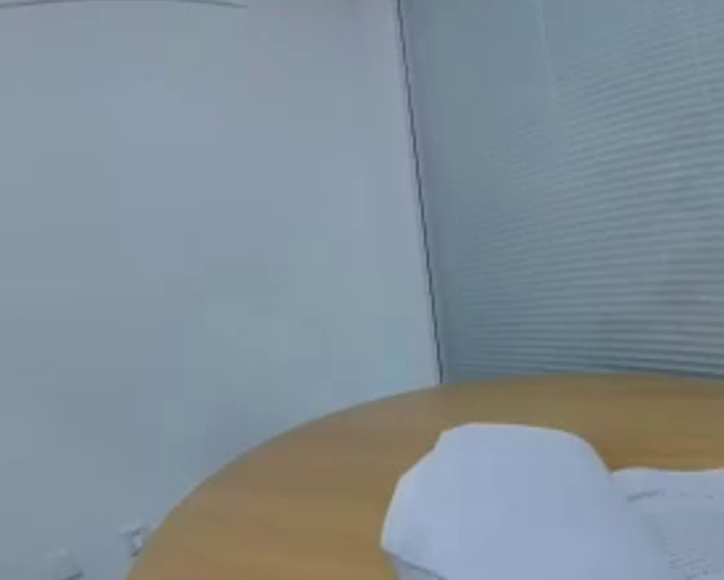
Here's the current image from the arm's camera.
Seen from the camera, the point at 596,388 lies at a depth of 647 millimetres.
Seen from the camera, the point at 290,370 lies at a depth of 1318 millimetres.
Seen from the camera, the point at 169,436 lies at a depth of 1152 millimetres.
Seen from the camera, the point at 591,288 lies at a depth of 918 millimetres.
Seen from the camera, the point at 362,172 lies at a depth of 1562 millimetres.
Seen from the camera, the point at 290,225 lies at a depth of 1424 millimetres.
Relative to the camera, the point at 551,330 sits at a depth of 1017 millimetres.
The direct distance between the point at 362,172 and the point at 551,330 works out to 918 millimetres.
